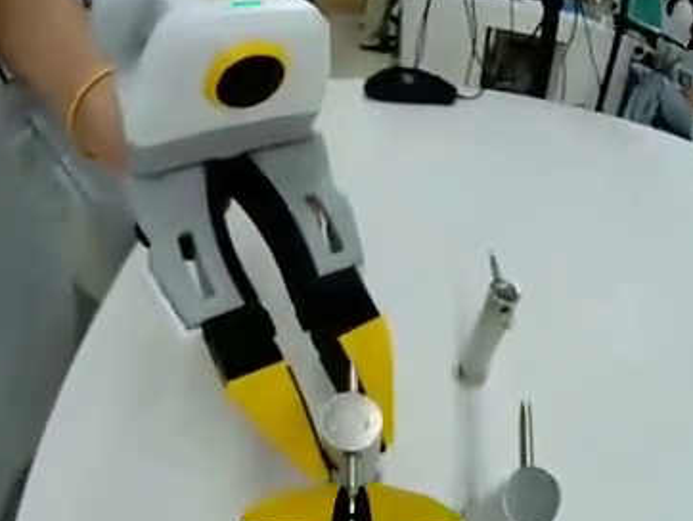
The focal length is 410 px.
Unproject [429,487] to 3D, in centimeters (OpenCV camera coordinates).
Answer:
(3.7, 9.7, 15.2)

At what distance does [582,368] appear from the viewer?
19.3 cm

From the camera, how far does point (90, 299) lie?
25.6 centimetres

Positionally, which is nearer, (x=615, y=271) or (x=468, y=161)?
(x=615, y=271)

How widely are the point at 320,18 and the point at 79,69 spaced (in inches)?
6.33

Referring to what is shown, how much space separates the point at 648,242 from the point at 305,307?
0.301 metres

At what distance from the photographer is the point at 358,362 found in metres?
0.140

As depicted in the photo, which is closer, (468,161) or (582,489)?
(582,489)

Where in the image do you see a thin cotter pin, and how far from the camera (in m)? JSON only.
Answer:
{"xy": [351, 468], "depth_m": 0.115}

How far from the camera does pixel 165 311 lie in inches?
8.94

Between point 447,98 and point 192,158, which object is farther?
point 447,98

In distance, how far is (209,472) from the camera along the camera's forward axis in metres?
0.157

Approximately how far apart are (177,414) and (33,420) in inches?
5.38

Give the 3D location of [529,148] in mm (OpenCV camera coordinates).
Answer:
(187, -119, 379)

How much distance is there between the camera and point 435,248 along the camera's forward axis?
26.4 cm

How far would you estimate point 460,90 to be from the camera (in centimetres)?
48.9

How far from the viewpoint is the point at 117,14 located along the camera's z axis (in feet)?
0.318

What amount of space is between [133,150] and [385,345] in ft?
0.370
